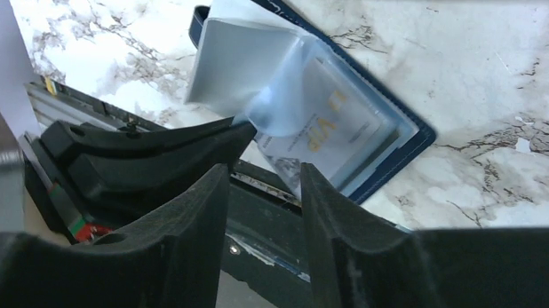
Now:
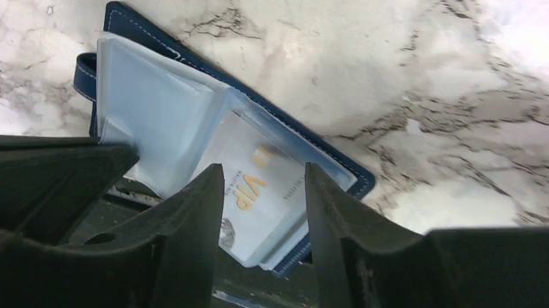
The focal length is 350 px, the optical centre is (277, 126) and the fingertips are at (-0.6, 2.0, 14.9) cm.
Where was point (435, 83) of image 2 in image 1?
out of view
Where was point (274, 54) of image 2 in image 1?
[397, 67]
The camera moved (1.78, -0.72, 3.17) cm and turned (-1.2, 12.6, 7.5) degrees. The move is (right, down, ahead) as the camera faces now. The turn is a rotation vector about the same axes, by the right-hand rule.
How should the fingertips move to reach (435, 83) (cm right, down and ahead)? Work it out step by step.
Match in image 1: out of view, so can't triangulate
Depth by eye ≈ 13.4 cm
Right of the camera = (x − centre x) × depth / focal length = (435 − 277) × 13.4 / 350 = 6.0 cm
Down from the camera = (y − centre y) × depth / focal length = (83 − 126) × 13.4 / 350 = -1.6 cm
From the fingertips = (right, down, depth) − fingertips = (6.0, -1.6, 13.4) − (-0.6, 2.0, 14.9) = (6.6, -3.6, -1.5) cm
Would closing now pinch that exact spot? no
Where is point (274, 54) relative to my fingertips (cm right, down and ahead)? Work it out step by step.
Match in image 1: (397, 67)
Lens distortion: small
Without the rotation = (397, 67) rotated by (1.2, -12.6, -7.5) degrees = (308, 53)
Parallax in x = 308 − 274 = 34 px
Pixels from centre = 308 − 277 = 31 px
Depth = (focal length × move right − pixels from centre × move ahead) / parallax = (350 × 1.78 − 31 × 3.17) / 34 = (623 − 98.27) / 34 = 524.73 / 34 = 15.4 cm
Right of the camera = (x − centre x) × depth / focal length = (274 − 277) × 15.4 / 350 = -0.1 cm
Down from the camera = (y − centre y) × depth / focal length = (54 − 126) × 15.4 / 350 = -3.2 cm
From the fingertips = (right, down, depth) − fingertips = (-0.1, -3.2, 15.4) − (-0.6, 2.0, 14.9) = (0.5, -5.2, 0.5) cm
Would closing now pinch that exact spot? no
